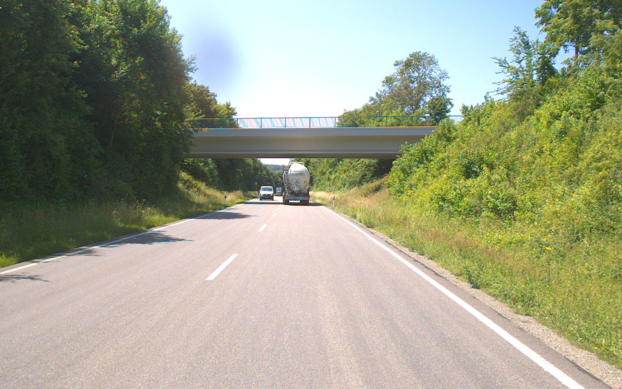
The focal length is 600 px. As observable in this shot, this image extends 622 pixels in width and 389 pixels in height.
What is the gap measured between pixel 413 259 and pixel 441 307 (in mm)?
5350

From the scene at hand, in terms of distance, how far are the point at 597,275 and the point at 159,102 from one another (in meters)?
31.1

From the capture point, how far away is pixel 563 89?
34114 mm

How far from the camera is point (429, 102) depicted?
2874 inches

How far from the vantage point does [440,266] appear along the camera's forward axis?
41.7 ft

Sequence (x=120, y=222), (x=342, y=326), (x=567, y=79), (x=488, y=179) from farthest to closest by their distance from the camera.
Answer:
(x=567, y=79), (x=488, y=179), (x=120, y=222), (x=342, y=326)

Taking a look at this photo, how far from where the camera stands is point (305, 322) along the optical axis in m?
6.91

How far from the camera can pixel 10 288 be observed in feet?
30.8

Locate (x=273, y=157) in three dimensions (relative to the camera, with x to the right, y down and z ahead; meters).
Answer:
(-4.20, -4.00, 68.52)

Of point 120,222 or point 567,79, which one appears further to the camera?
point 567,79

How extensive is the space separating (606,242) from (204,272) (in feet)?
29.3

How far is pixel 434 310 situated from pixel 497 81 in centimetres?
3721

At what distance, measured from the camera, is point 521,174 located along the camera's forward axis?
23.8 m

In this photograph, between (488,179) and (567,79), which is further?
(567,79)

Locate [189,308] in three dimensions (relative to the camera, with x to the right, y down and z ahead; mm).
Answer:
(-1551, 1385, 7733)

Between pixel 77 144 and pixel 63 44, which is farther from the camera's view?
pixel 77 144

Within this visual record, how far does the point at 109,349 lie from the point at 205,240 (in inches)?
476

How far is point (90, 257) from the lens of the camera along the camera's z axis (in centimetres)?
1336

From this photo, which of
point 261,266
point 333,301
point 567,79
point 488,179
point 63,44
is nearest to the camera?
point 333,301

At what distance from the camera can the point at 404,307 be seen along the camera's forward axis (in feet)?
25.8

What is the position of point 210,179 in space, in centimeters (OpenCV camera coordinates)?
(-1296, -192, 7791)

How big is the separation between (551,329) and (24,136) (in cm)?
2108

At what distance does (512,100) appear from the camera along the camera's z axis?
4253cm
